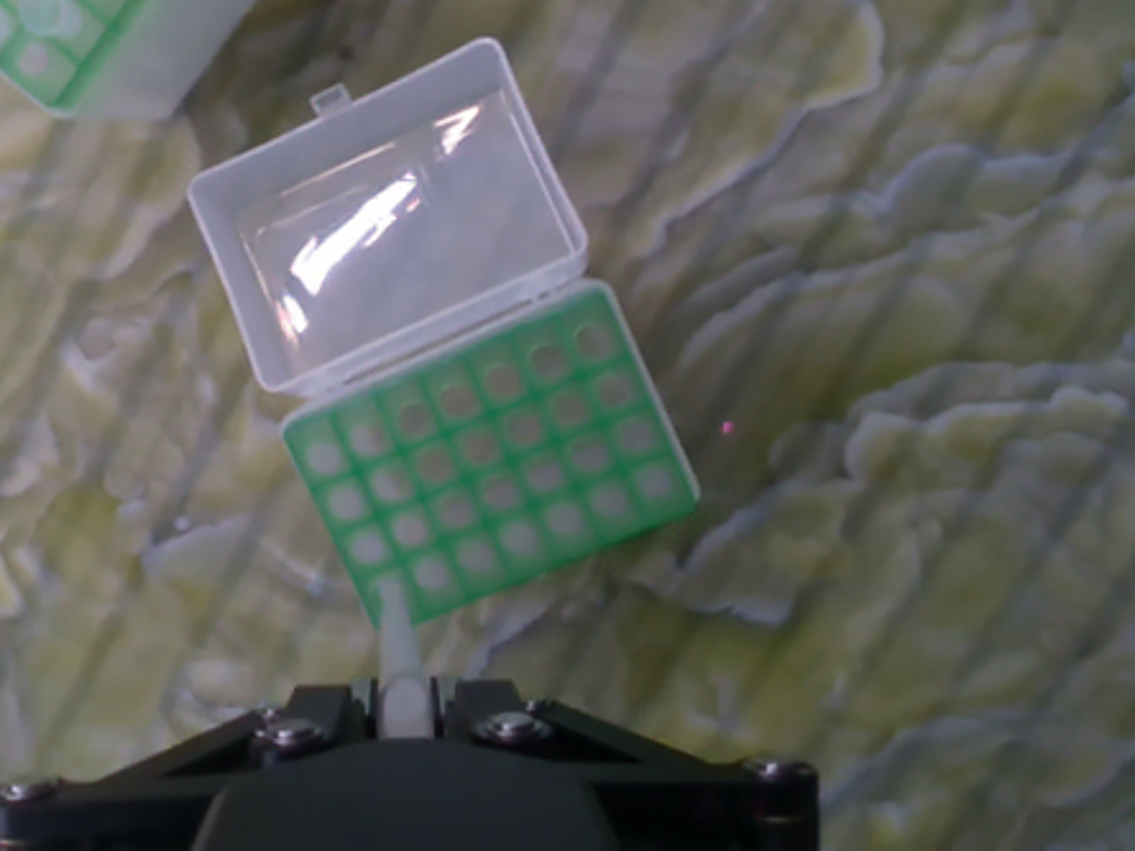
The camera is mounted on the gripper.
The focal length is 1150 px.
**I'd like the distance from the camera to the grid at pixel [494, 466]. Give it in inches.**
15.7

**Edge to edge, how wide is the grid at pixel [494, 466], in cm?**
8.4

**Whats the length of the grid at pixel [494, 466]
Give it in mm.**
121

